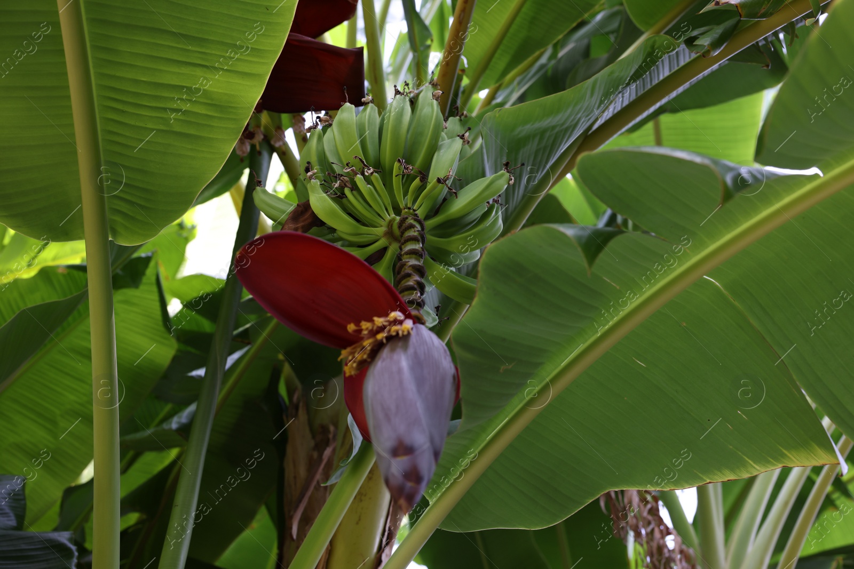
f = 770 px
Input: Depth to the green banana at (395,132), please. [millimetres] Just the number.
Output: 961
Input: The banana bunch width, in millimetres? Just the number.
Output: 259
Input: Before I do anything, I need to know how wide the green banana at (395,132) is. [millimetres] Just the number.
Output: 30
Input: Let's figure out how wide the pale green leaf underside at (618,386) is. [millimetres] Just the number.
Output: 434
Input: How far off is the banana bunch at (401,183) from the green banana at (395,132), in millimetres? Just the number.
Output: 75
